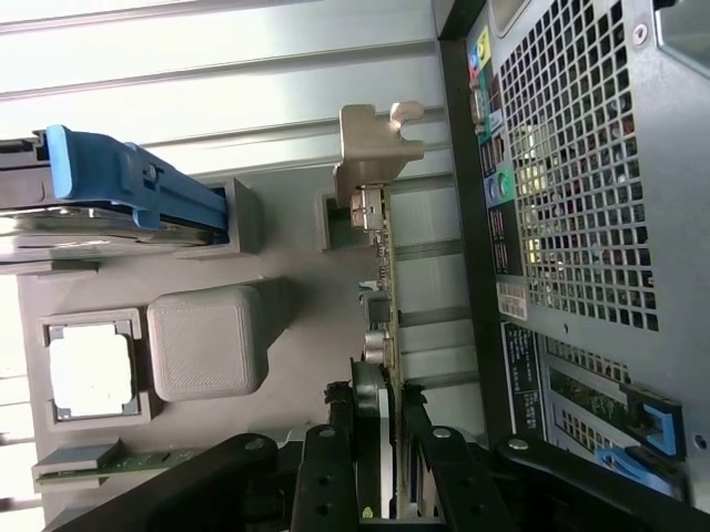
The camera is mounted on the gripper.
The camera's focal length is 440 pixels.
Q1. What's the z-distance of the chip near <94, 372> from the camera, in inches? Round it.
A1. It's 9 inches away.

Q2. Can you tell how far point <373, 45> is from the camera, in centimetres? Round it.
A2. Roughly 26 centimetres.

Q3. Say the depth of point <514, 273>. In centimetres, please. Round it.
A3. It's about 22 centimetres away.

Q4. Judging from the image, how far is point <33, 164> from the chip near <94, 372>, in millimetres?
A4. 171 millimetres or so.

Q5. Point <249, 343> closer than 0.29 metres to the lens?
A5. Yep.

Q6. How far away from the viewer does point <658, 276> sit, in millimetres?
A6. The depth is 117 millimetres.

